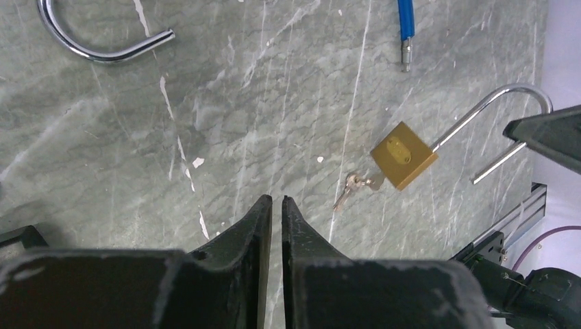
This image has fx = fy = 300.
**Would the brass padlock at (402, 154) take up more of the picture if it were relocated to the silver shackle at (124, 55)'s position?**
yes

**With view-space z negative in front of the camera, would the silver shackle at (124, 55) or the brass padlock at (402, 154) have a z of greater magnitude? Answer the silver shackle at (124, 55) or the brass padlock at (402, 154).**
the brass padlock

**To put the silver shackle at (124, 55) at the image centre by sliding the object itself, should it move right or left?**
right

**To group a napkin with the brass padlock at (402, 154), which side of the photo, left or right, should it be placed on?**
right

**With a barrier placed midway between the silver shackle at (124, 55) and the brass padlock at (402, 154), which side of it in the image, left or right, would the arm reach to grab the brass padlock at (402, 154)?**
right

